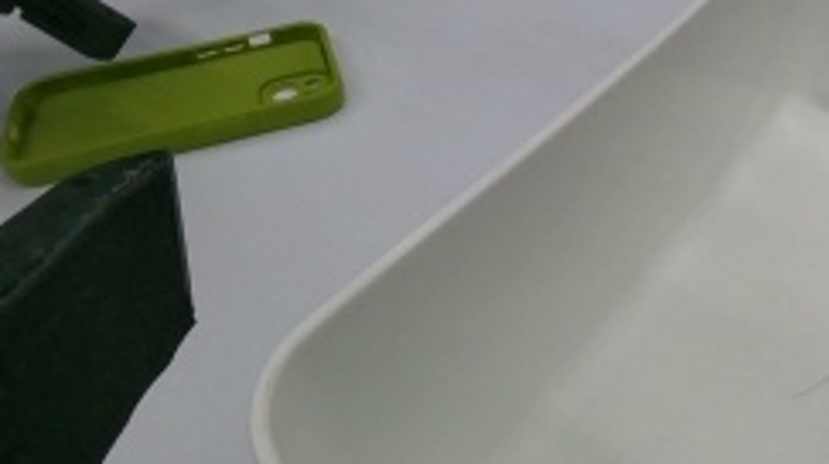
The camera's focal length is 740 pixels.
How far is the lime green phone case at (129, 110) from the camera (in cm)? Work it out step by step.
True size ~ 15.3 cm
Edge pixels: (1, 140), (336, 62)
Size in pixels = sqrt((336 - 1)**2 + (140 - 62)**2) = 344 px
Depth = focal length * true size / size in pixels = 740 * 15.3 / 344 = 32.9 cm
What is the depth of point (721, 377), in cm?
21.6
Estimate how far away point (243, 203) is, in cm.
29.8
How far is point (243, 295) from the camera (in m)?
0.257
